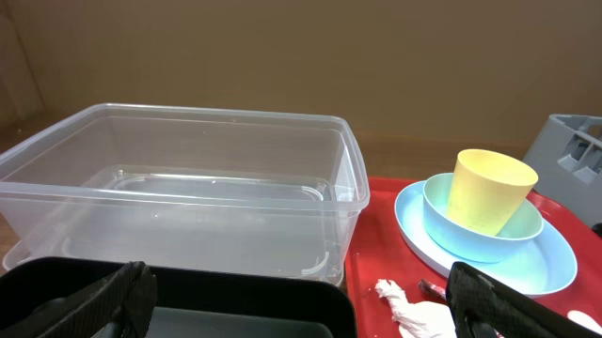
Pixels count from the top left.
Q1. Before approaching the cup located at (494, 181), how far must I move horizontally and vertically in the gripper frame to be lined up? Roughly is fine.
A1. Right by 19 centimeters, down by 7 centimeters

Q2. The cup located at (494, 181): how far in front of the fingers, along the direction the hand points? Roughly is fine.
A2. 19 centimeters

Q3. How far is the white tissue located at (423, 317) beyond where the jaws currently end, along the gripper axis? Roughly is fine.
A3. 9 centimeters

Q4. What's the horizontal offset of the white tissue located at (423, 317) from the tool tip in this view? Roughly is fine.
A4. Right by 10 centimeters

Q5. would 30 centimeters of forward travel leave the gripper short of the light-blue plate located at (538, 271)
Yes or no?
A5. No

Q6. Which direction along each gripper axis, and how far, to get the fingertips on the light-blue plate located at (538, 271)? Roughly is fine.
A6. Right by 25 centimeters, down by 16 centimeters, forward by 16 centimeters

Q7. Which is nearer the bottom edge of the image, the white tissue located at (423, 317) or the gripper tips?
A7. The white tissue located at (423, 317)

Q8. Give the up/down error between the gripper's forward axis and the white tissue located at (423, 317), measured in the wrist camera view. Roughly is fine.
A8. Down by 14 centimeters

